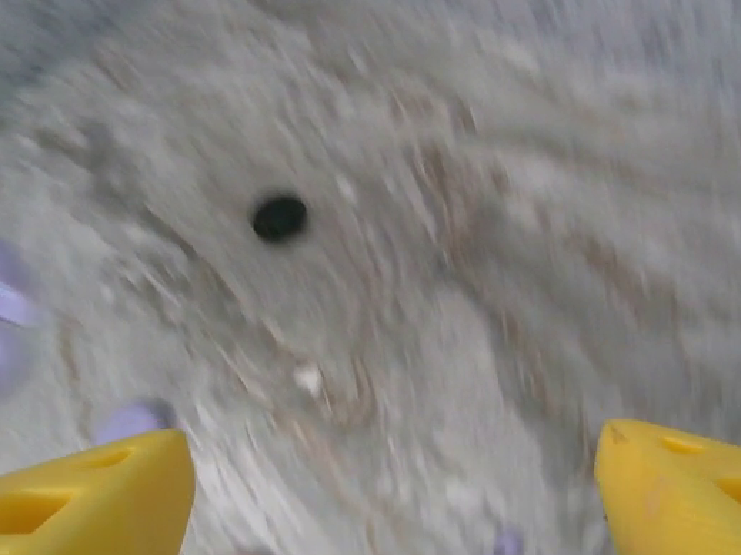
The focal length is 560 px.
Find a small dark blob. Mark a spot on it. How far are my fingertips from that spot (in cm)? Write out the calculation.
Where the fingertips would meet: at (393, 451), depth ≈ 9.3 cm
Small dark blob: at (279, 216), depth ≈ 47.7 cm
Ahead = object depth - fingertip depth = 47.7 - 9.3 = 38.4 cm
Right of the fingertips ≈ -9.4 cm
Down from the fingertips ≈ -5.6 cm
Total distance = √(ahead² + right² + down²) = √(38.4² + (-9.4)² + (-5.6)²) = 39.9 cm
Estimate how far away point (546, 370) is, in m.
0.391
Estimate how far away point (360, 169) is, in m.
0.523
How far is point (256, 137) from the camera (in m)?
0.566
